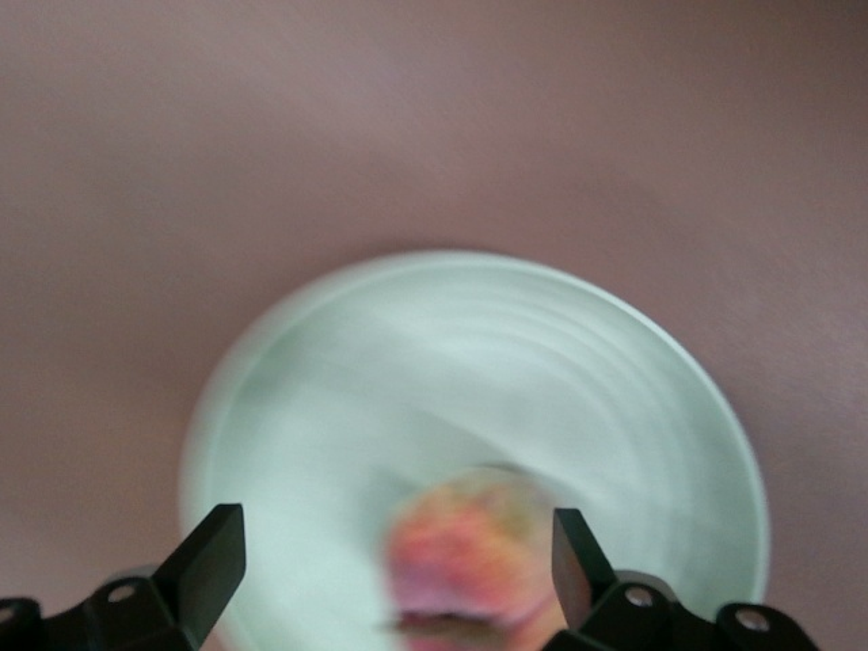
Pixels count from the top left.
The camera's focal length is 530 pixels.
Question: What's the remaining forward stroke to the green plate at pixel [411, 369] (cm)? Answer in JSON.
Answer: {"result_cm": 5.9}

